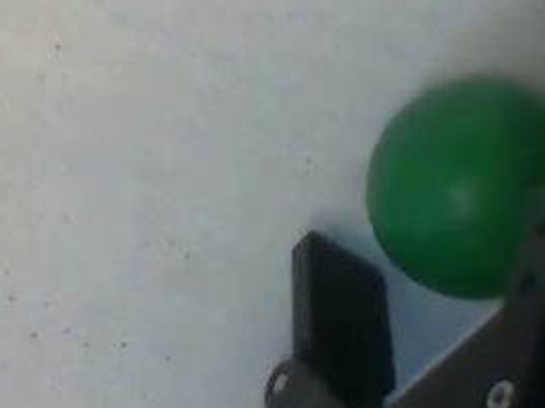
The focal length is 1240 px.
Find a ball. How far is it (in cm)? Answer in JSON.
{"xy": [464, 189], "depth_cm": 22.7}
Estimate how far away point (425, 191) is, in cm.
23.0
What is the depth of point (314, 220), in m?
0.278
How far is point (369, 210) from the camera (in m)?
0.245
